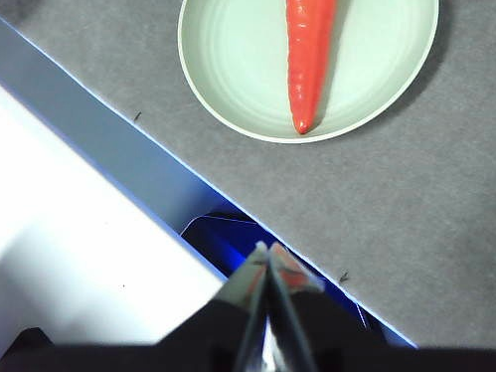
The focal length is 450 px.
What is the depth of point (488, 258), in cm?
29.9
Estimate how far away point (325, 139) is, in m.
0.34
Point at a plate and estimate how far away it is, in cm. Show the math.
Location: (232, 26)
Endpoints: (178, 38), (432, 38)
Apparent span = 432 - 178 = 254 px
Physical span ≈ 19.6 cm
Depth = focal length * physical span / apparent span = 450 * 19.6 / 254 = 34.7 cm
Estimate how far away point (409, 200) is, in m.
0.32
